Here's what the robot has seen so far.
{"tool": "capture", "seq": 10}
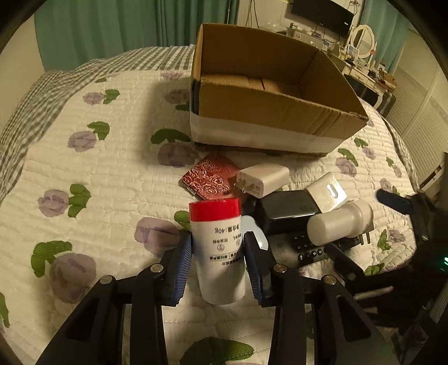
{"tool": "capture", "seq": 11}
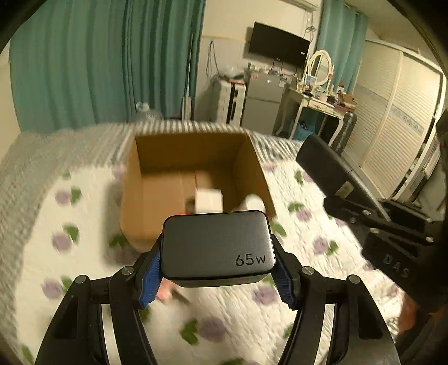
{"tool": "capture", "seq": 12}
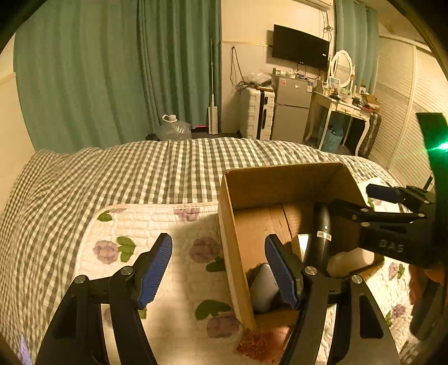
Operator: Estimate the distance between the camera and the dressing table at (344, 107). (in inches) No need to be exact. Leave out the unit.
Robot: 52
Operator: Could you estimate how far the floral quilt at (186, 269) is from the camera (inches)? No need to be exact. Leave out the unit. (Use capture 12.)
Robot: 9
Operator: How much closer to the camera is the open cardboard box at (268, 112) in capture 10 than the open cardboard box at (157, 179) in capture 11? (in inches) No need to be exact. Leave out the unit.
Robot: 8
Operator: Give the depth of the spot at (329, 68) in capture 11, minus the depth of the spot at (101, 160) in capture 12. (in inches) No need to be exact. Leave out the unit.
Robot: 41
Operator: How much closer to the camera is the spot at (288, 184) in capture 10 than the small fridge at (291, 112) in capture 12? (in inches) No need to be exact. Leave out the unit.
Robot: 52
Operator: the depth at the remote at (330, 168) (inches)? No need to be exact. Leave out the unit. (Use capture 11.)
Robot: 5
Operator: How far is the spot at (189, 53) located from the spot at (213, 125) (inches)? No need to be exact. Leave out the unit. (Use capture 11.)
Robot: 69
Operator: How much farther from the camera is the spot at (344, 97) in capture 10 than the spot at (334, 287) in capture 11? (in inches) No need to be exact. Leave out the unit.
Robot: 4
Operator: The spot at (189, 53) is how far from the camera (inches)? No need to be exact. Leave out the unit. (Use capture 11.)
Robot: 60
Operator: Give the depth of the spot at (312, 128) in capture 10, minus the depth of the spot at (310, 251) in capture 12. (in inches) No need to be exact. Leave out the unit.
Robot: -3
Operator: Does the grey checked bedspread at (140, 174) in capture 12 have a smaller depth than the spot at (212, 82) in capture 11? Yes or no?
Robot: Yes.
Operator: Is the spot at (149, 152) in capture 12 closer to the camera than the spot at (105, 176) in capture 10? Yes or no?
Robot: No.
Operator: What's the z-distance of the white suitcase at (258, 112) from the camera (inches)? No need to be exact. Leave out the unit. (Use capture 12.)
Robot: 60
